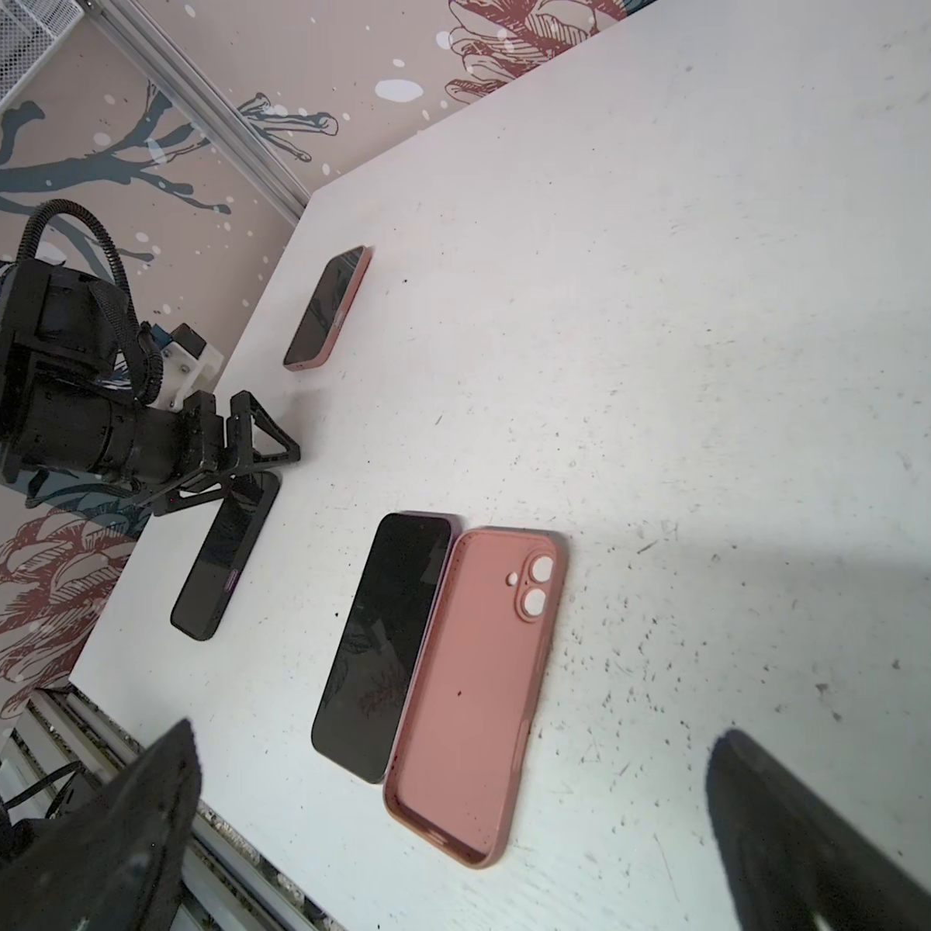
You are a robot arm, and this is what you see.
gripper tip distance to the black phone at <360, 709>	25 cm
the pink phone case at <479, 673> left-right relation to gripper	right
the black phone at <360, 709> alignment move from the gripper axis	5 cm to the left / 18 cm down
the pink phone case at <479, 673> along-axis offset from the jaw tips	14 cm
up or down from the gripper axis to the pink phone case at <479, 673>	down
